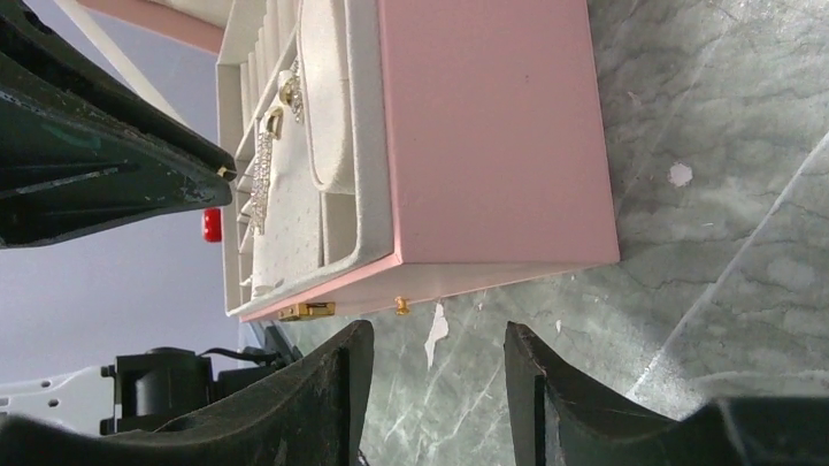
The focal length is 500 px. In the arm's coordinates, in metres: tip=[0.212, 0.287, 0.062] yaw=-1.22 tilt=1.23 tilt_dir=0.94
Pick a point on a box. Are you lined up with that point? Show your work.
Box: at (490, 138)
Going straight down, the gripper lands at: (571, 328)
Error right in the image ≈ 0.021 m, after correcting for the viewing angle (in raw pixels, the point is left of the landing spot)
Error up in the image ≈ 0.055 m
Image right, in the arm's axes = (cos(yaw), sin(yaw)) = (cos(-1.22), sin(-1.22)) = (0.344, -0.939)
Image up, in the arm's axes = (-sin(yaw), cos(yaw)) = (0.939, 0.344)
Move = error right × image right + error up × image up = 0.021 × (0.344, -0.939) + 0.055 × (0.939, 0.344) = (0.059, -0.001) m
New position = tip + move = (0.212, 0.287) + (0.059, -0.001) = (0.271, 0.286) m
Length of the move = √(0.059² + (-0.001)²) = 0.059 m
Lined up (within 0.02 m)? 0.059 ≥ 0.02, so no
